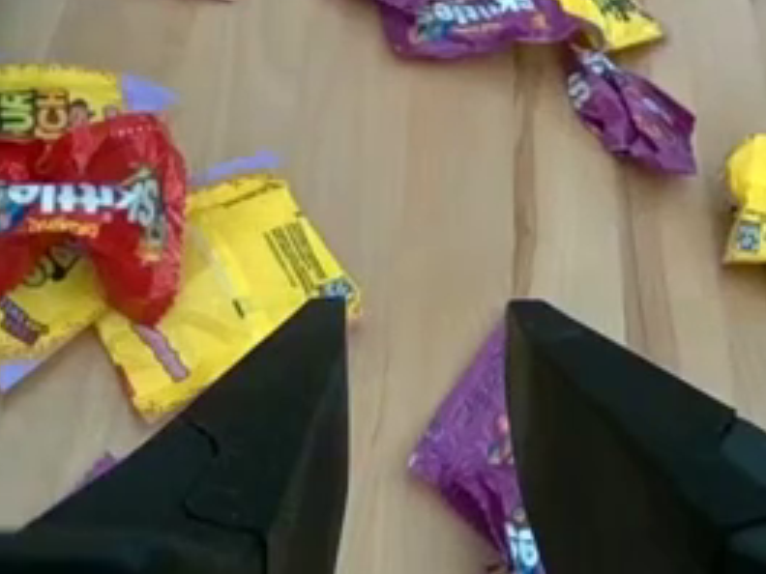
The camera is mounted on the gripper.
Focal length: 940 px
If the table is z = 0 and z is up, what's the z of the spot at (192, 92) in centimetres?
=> It's 0.0 cm up.
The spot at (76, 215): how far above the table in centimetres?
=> It's 3.9 cm up.
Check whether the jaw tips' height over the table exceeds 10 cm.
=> yes
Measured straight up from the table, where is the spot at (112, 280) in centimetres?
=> It's 2.1 cm up.
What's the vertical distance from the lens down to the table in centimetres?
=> It's 27.8 cm up.
